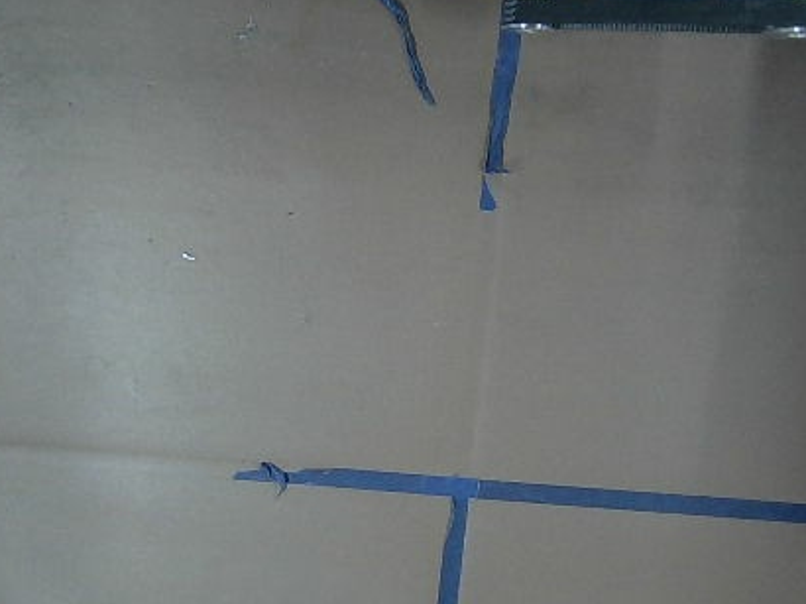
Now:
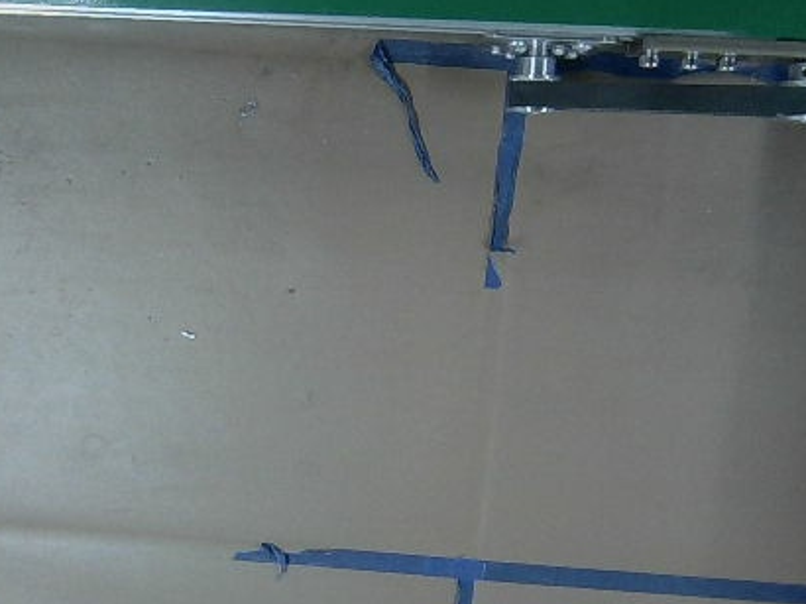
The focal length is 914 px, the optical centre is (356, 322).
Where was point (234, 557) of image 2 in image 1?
[234, 477]
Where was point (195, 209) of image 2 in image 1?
[195, 132]
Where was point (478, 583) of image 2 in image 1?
[472, 501]
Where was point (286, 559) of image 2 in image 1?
[284, 478]
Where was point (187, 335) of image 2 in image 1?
[188, 257]
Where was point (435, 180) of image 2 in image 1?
[431, 102]
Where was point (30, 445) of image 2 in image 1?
[34, 367]
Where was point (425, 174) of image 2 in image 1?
[421, 96]
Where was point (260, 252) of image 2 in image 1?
[259, 175]
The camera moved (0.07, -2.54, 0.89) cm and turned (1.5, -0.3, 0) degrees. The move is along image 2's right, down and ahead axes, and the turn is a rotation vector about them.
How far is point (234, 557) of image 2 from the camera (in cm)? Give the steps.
In image 1: (234, 477)
Lens distortion: small
Without the rotation = (234, 477) rotated by (-1.5, 0.3, 0) degrees = (238, 502)
Disparity in y = 502 - 557 = -55 px
Pixels from centre = 502 - 322 = 180 px
Depth = (focal length · move down - pixels from centre · move ahead) / disparity = (914 · (-2.54) - 180 · 0.89) / (-55) = (-2321.56 - 160.2) / (-55) = -2481.76 / (-55) = 45.1 cm
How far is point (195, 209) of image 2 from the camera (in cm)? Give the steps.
In image 1: (195, 132)
Lens distortion: small
Without the rotation = (195, 132) rotated by (-1.5, 0.3, 0) degrees = (201, 157)
Disparity in y = 157 - 209 = -52 px
Pixels from centre = 157 - 322 = -165 px
Depth = (focal length · move down - pixels from centre · move ahead) / disparity = (914 · (-2.54) - (-165) · 0.89) / (-52) = (-2321.56 - (-146.85)) / (-52) = -2174.71 / (-52) = 41.8 cm
